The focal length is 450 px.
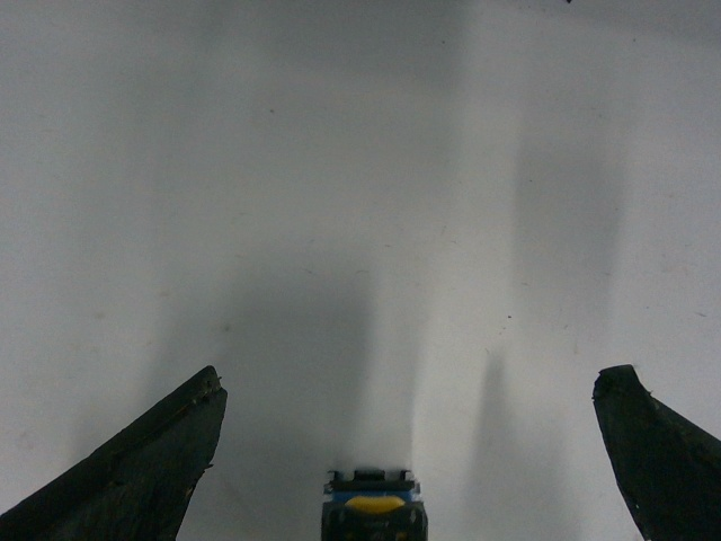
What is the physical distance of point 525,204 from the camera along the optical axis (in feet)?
0.51

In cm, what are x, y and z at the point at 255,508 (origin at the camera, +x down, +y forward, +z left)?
(7.3, 14.2, 3.6)

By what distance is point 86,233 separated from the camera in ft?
0.48

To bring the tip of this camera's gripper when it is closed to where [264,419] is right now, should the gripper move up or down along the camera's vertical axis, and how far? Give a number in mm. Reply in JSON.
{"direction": "down", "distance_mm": 23}

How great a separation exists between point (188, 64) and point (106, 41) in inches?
1.10

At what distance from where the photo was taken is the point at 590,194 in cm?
15.8

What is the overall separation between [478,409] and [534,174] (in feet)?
0.27

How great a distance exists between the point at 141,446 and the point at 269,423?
2.92 inches

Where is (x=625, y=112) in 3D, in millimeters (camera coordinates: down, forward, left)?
(-59, 161, -92)

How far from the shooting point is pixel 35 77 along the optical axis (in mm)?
149

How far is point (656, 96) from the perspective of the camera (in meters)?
0.16

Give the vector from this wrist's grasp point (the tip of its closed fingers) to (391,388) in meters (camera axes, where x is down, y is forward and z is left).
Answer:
(0.014, 0.047, 0.001)

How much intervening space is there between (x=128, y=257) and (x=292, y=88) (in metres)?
0.08

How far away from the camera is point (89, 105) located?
15.0 cm

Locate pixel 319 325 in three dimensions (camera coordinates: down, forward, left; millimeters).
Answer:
(16, 149, 16)

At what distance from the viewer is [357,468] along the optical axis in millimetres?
145

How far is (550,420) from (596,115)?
0.11 m

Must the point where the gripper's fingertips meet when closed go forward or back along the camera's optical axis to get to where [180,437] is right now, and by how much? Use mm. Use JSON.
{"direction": "back", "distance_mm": 20}

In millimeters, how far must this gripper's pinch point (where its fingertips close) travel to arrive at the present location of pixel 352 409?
52

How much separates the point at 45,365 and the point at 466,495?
0.462ft

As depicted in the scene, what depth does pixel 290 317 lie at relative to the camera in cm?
14.8

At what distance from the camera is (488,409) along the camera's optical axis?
0.490 feet
